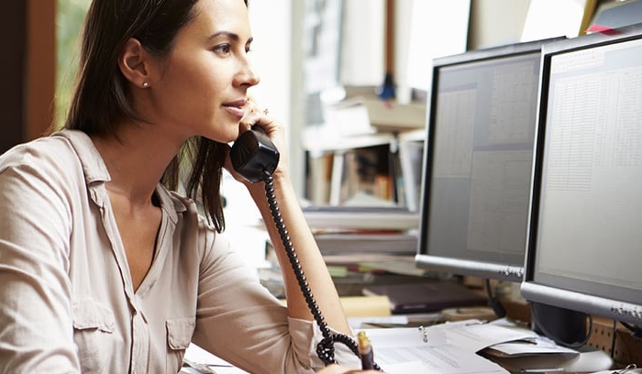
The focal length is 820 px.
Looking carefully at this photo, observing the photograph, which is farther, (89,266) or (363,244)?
(363,244)

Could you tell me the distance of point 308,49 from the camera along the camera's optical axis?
330cm

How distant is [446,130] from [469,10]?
0.85 metres

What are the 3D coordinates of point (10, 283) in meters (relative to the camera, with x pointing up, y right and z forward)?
(-0.11, -0.35, 0.95)

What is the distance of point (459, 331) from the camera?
151 centimetres

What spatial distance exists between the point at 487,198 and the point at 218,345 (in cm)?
55

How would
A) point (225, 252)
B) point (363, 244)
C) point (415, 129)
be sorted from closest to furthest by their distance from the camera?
point (225, 252)
point (363, 244)
point (415, 129)

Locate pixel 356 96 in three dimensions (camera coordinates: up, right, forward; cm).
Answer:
(28, 11, 257)

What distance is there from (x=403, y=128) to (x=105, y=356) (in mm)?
1452

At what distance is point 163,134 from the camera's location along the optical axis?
4.16 ft

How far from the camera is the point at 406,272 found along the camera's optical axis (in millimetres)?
1996

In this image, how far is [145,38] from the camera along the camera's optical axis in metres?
1.22

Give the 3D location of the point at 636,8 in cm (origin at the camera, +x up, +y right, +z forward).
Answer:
(34, 60, 157)

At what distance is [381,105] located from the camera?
2372 mm

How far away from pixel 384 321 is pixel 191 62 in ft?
2.29

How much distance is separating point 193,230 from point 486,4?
1.30m

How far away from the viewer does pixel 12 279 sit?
37.6 inches

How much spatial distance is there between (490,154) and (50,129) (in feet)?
2.52

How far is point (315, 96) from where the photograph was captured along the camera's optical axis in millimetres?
3247

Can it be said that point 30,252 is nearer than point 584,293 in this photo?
Yes

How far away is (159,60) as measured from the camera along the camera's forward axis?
123 cm

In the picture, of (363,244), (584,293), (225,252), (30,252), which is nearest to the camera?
(30,252)

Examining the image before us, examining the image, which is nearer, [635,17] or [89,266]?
[89,266]
